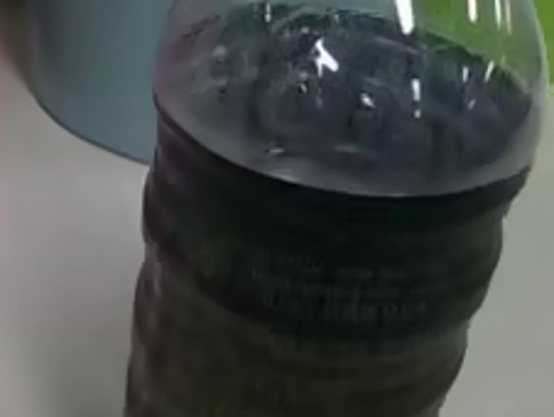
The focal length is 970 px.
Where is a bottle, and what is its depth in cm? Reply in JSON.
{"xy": [341, 136], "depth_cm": 14.3}
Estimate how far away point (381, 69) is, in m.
0.143
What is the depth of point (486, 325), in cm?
29.8
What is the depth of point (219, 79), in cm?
15.1
